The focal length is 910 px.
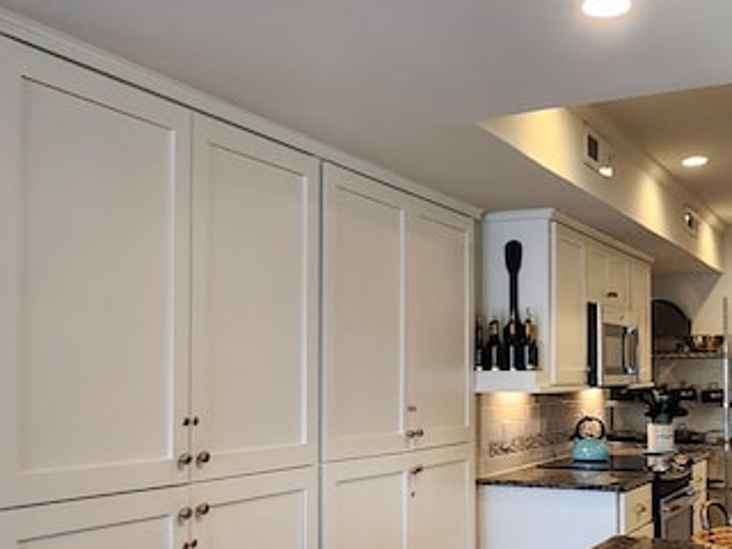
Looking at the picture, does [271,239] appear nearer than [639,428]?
Yes

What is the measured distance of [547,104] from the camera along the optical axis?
8.12 ft

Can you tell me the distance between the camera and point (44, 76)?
2005 mm

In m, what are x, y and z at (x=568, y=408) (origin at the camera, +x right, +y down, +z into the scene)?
(1.15, 0.76, 5.07)

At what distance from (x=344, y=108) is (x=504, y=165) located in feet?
2.64

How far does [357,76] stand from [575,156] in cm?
147

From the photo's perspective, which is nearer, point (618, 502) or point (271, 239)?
point (271, 239)

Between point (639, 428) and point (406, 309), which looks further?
point (639, 428)

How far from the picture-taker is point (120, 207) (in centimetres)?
214

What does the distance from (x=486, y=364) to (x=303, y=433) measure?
4.51 feet

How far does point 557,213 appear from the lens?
13.0ft

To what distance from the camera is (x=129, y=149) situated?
7.18 feet

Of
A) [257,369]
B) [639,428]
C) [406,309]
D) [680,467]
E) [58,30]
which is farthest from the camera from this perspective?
[639,428]

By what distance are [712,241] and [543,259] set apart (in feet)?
8.24

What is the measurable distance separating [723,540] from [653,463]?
2.42 m

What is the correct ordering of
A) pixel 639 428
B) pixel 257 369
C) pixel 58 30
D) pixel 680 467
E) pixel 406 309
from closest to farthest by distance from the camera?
pixel 58 30, pixel 257 369, pixel 406 309, pixel 680 467, pixel 639 428

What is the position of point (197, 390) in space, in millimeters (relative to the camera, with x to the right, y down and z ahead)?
(-426, 297, 2322)

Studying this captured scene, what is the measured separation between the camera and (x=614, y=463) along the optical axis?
4.51m

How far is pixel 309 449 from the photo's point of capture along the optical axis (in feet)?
9.02

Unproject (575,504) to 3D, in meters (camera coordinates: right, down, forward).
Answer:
(0.87, 0.96, 3.66)

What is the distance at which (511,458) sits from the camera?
423cm

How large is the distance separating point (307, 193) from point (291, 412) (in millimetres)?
672

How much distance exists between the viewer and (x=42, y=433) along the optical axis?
1914mm
